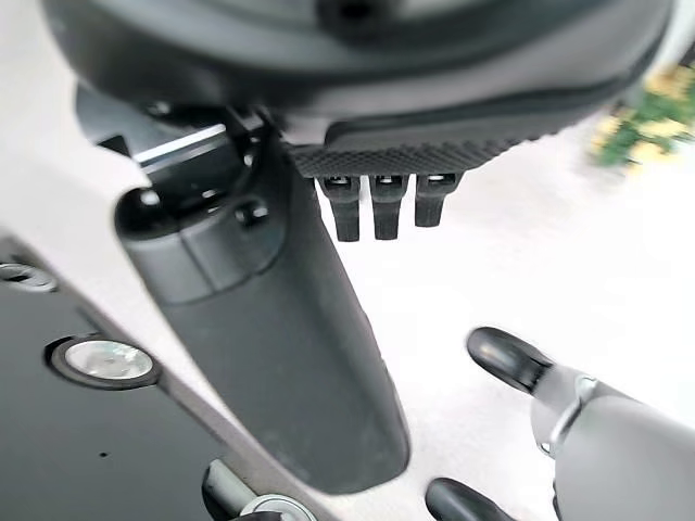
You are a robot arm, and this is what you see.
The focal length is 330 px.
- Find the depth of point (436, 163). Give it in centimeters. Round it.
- Somewhere near 8 cm.
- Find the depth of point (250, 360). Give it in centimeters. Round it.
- Somewhere near 6 cm.
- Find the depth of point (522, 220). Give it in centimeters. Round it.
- Somewhere near 50 cm.
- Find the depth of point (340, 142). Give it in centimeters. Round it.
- Somewhere near 6 cm.
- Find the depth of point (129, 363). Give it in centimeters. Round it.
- Somewhere near 74 cm.
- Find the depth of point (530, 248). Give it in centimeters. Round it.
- Somewhere near 49 cm.
